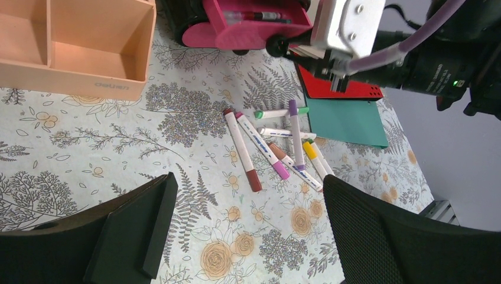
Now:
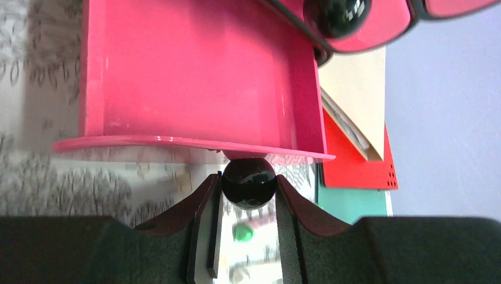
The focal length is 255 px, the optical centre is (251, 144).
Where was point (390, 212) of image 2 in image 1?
[395, 121]
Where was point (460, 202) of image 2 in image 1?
hidden
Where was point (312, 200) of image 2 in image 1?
[304, 105]
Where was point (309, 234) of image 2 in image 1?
on the gripper
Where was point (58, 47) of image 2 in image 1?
[177, 56]
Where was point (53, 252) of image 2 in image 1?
on the gripper
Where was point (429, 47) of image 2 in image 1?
out of view
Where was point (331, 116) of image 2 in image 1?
hidden
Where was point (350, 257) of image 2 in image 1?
on the gripper
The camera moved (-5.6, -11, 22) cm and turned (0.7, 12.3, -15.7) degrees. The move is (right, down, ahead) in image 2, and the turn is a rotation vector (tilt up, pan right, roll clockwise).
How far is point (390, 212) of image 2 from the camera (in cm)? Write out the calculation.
In image 1: (395, 121)
Lens distortion: small
With the camera's turn undone = (395, 121) rotated by (-0.7, -12.3, 15.7) degrees = (331, 155)
Parallax in x = 331 - 390 = -59 px
Pixels from centre = 331 - 251 = 80 px
Depth = (focal length * move right - pixels from centre * move ahead) / parallax = (255 * (-5.6) - 80 * 22) / (-59) = (-1428 - 1760) / (-59) = -3188 / (-59) = 54.0 cm
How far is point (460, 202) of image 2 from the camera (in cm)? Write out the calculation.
In image 1: hidden, so can't triangulate
Depth by eye ≈ 54.5 cm
